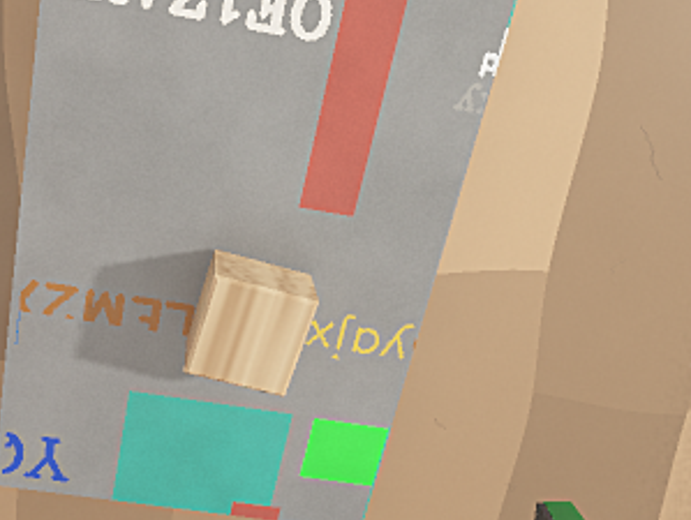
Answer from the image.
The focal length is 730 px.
1. Next, the distance between the point at 387,239 and the book located at 239,156.
It comes to 0.048 metres.
2. How much distance separates the camera from the point at 387,239?
The point at 387,239 sits about 0.205 metres away.
3. How far off is the block located at 250,324 from the point at 467,109?
The distance is about 0.080 metres.
4. What's the camera depth reading for the point at 659,190?
About 0.224 metres.
5. please estimate depth for the block located at 250,324
Approximately 0.186 metres.
6. Is the book located at 239,156 in excess of 0.31 metres from the lens? Write 1 for yes and 0 for no.
0
7. Estimate, in the real 3D scene, the distance from the point at 659,190 to the point at 606,95.
roughly 0.034 metres
8. Give me the range from the camera to the point at 467,109.
About 0.194 metres from the camera.
